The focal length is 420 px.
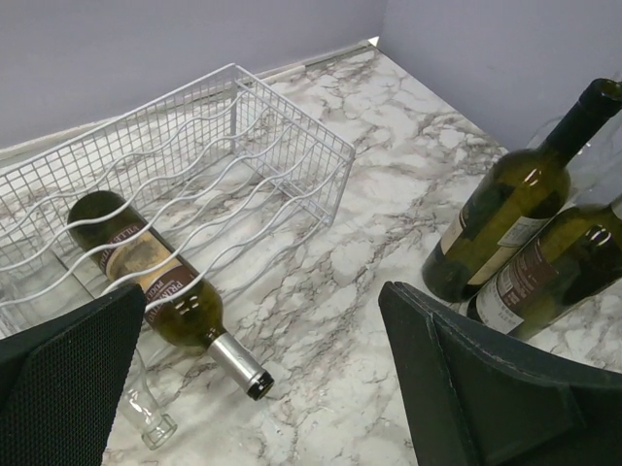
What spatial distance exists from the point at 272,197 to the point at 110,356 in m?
0.492

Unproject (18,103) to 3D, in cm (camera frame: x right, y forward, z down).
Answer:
(-40.0, 54.8, -17.8)

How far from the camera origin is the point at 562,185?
394mm

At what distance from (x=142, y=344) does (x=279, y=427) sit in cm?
17.2

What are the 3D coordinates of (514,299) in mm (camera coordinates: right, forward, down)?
(209, 444, 69)

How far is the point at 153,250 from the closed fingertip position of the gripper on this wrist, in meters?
0.313

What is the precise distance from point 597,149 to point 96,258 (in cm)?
51.8

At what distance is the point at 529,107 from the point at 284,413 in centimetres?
64.3

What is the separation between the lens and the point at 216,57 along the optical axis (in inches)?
27.58

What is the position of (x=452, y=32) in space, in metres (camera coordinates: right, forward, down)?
(0.260, 0.795, -0.370)

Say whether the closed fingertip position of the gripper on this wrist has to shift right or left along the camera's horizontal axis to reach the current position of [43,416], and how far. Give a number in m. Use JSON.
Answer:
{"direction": "left", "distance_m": 0.038}

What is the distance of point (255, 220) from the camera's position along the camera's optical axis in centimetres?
57.1

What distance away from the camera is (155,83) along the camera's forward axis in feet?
2.177

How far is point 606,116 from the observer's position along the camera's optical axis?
0.341 meters

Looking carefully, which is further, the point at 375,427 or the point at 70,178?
the point at 70,178

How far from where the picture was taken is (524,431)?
0.069m

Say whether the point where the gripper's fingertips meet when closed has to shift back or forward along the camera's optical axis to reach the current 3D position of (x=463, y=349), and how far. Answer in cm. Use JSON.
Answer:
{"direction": "back", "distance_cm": 5.7}

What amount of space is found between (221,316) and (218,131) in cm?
34.6

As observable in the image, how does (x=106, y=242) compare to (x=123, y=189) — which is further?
(x=123, y=189)

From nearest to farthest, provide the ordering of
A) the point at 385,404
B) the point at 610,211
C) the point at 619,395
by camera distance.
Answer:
the point at 619,395 → the point at 610,211 → the point at 385,404

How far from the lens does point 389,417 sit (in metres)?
0.447

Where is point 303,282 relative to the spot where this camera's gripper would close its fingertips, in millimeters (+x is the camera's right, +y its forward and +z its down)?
(7, 379, 42)

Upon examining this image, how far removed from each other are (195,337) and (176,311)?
1.29 inches

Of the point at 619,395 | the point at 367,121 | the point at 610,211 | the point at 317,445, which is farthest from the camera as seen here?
the point at 367,121

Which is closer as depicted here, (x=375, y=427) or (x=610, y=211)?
(x=610, y=211)

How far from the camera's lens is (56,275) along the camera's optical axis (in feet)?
1.562

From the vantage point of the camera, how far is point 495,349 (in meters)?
0.088
